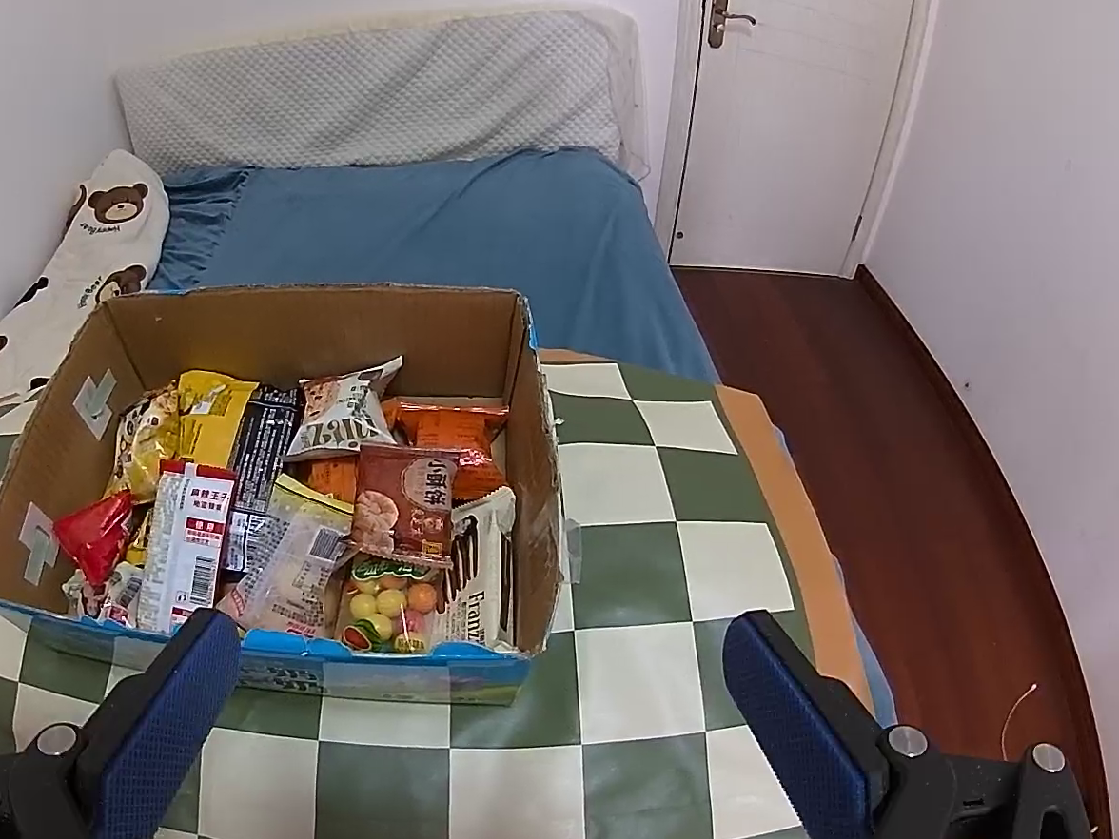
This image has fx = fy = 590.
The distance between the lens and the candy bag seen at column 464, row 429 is 39.0 cm.
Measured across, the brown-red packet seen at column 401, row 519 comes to 5.5 cm.
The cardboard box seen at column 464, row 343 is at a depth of 42.2 cm.
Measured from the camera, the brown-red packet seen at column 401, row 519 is 32.8 cm away.
